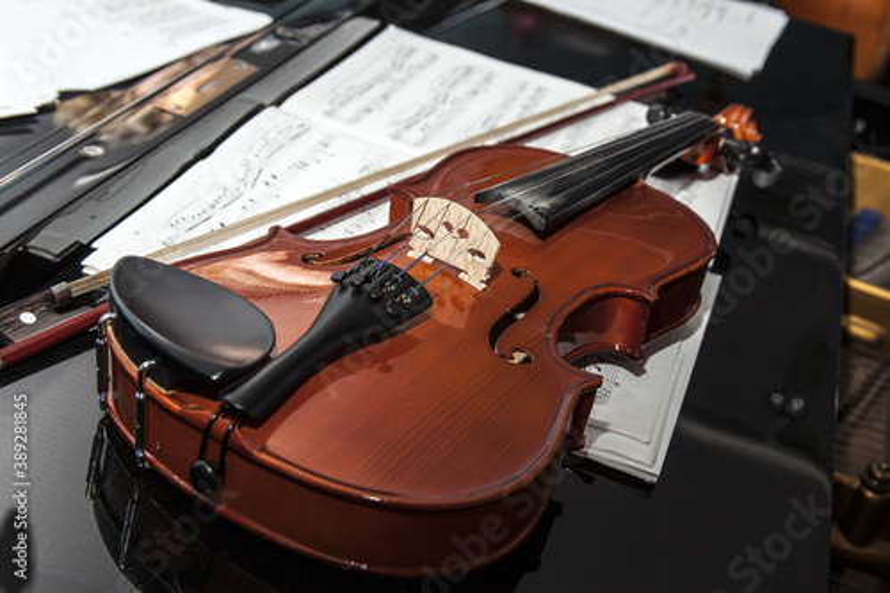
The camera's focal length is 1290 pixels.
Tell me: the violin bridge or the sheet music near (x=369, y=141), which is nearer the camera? violin bridge
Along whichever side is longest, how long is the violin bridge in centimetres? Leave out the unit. 4.6
